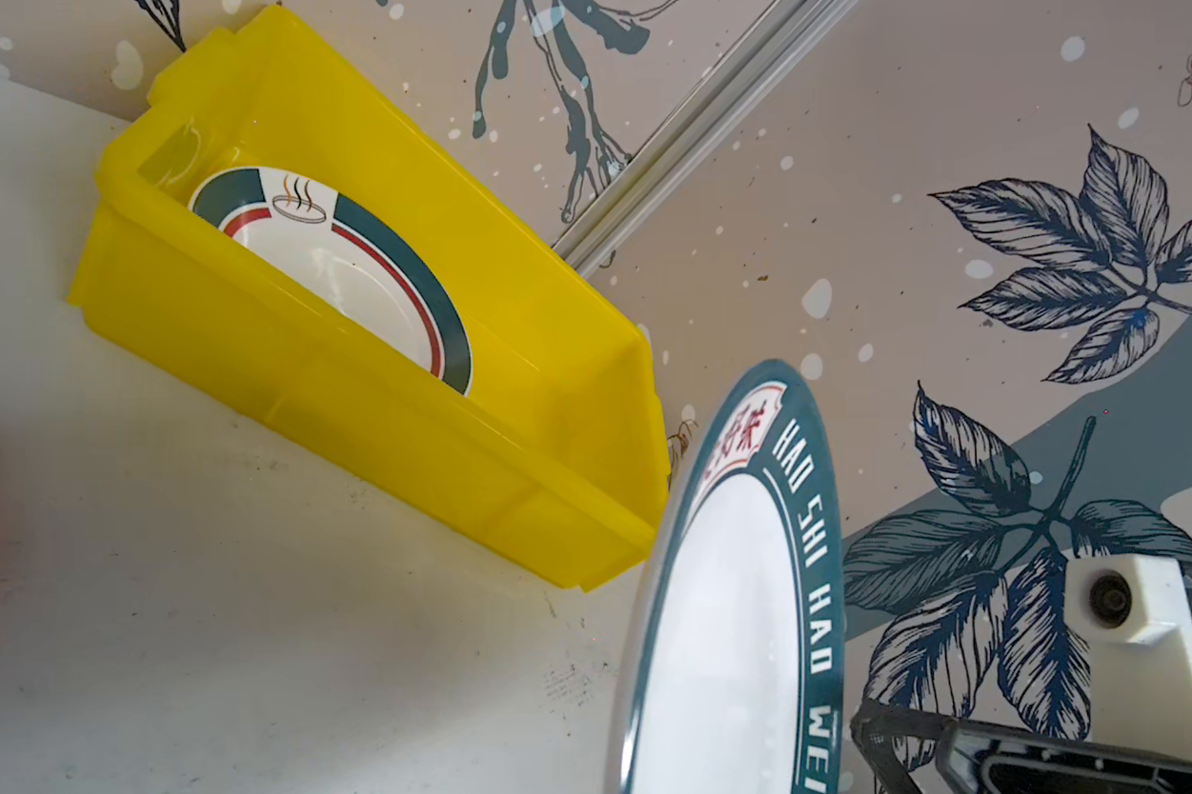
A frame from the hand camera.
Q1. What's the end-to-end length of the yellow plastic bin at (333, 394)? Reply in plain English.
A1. Somewhere around 37.6 cm.

